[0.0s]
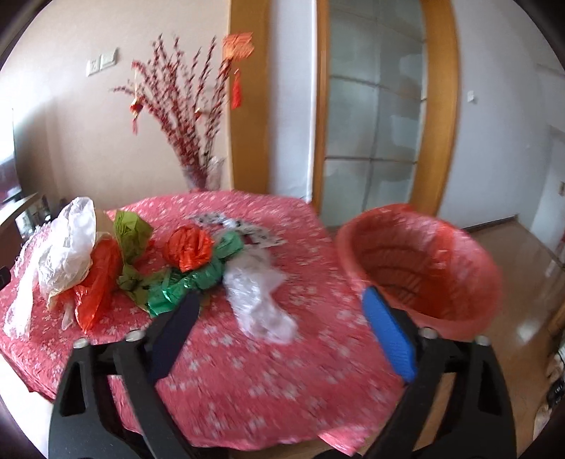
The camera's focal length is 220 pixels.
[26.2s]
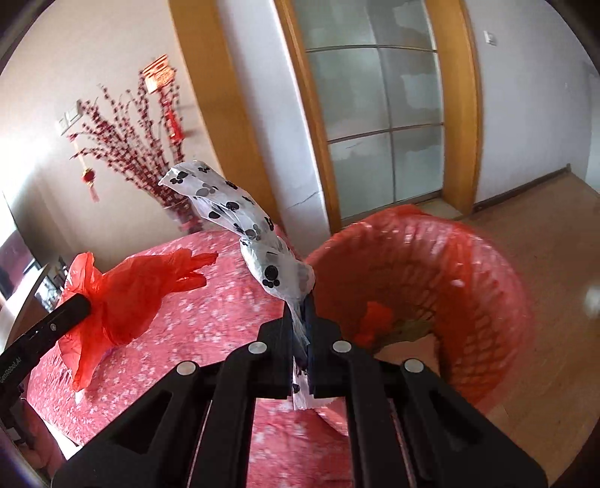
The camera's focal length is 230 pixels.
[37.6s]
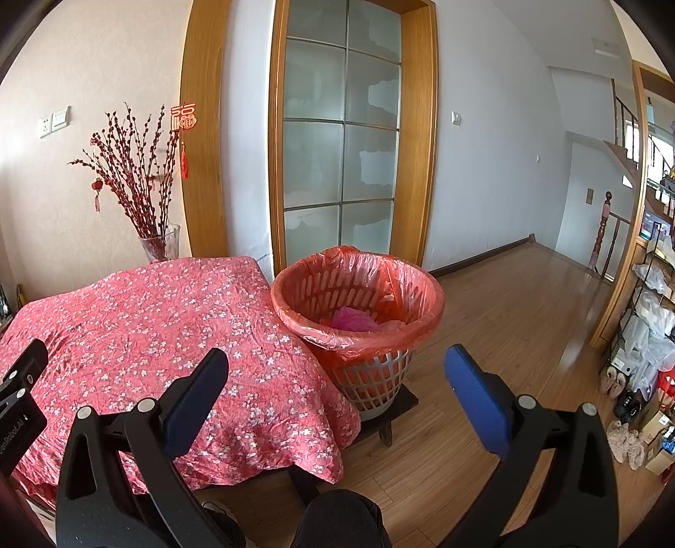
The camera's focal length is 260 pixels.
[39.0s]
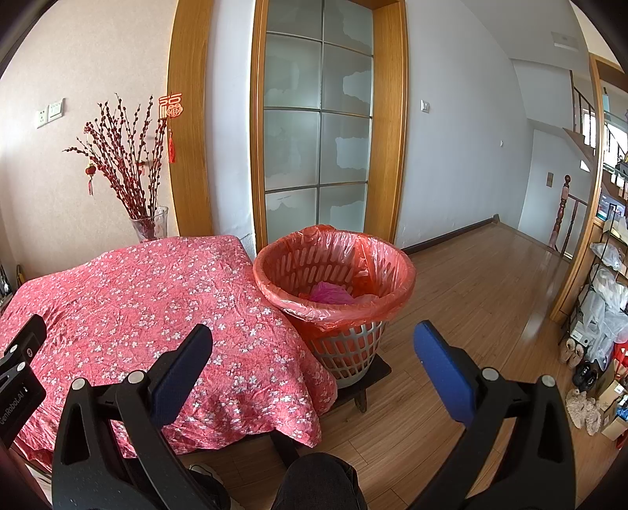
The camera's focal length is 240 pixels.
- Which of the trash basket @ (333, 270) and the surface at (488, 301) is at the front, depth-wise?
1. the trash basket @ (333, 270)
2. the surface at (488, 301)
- 1
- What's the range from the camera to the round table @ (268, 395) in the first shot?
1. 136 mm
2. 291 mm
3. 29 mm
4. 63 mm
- 1
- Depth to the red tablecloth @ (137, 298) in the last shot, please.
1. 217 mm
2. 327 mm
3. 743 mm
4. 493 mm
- 2
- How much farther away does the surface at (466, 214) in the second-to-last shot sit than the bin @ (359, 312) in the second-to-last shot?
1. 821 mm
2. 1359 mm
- 2
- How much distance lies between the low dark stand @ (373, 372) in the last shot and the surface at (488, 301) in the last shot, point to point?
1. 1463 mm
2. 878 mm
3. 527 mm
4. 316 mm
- 1
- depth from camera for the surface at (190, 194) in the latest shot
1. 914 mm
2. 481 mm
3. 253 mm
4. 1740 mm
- 1
